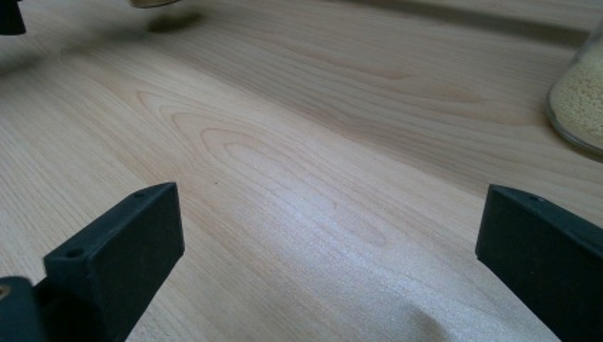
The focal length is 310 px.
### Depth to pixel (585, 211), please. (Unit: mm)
91 millimeters

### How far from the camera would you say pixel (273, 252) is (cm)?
8.7 centimeters

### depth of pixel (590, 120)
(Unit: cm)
10.0 centimeters

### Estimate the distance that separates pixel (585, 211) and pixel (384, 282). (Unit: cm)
6.6 centimeters

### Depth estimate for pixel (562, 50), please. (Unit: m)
0.163 meters

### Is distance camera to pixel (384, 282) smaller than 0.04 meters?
no

